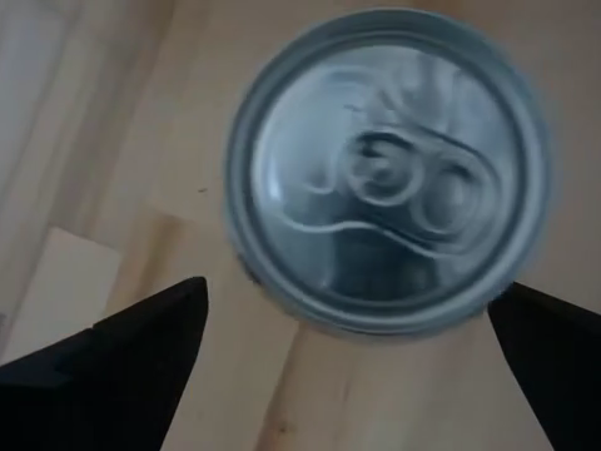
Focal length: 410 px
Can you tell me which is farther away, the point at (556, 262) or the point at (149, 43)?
the point at (149, 43)

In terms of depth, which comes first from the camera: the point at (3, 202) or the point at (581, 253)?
the point at (581, 253)

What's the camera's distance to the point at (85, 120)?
about 0.209 meters

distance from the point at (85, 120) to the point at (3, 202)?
about 0.060 meters

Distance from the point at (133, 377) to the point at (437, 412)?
about 0.150 meters

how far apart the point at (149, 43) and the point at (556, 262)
about 0.220 meters

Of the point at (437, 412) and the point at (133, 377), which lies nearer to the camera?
the point at (133, 377)

